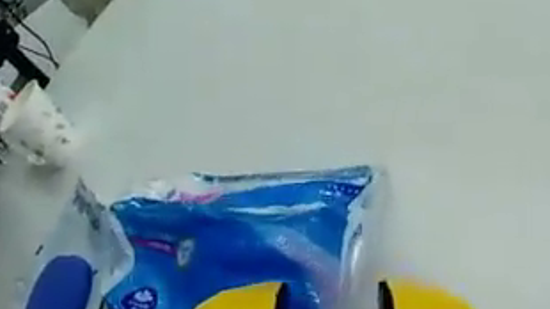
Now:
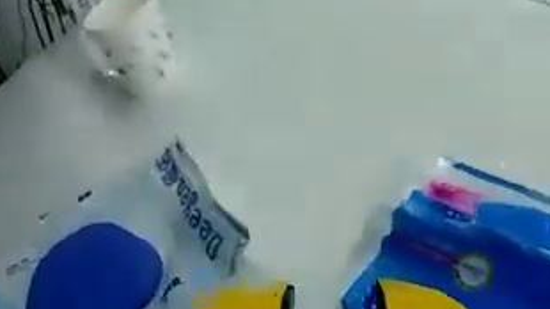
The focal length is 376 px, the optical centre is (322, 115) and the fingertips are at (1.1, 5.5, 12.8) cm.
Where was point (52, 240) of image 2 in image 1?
[28, 290]
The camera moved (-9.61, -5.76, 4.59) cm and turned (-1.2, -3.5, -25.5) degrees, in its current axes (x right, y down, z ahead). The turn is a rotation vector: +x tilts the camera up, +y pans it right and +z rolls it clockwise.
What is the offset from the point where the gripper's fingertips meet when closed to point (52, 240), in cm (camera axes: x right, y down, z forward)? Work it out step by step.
In image 1: (28, 290)
Lens distortion: too large to triangulate
Depth by eye ~ 19.3 cm
Right of the camera ~ -18.1 cm
Down from the camera ~ 8.4 cm
Offset = (right, down, depth) - fingertips = (-18.1, 8.4, 19.3) - (1.1, 5.5, 12.8) = (-19.2, 2.9, 6.5) cm
If I closed now, would that point be between the fingertips? no
